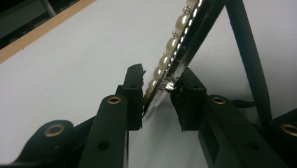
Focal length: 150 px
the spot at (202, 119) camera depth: 3.2 inches
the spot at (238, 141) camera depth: 2.1 inches
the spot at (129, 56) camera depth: 8.5 inches
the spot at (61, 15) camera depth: 15.7 inches
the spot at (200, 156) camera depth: 4.8 inches
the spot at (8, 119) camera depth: 6.8 inches
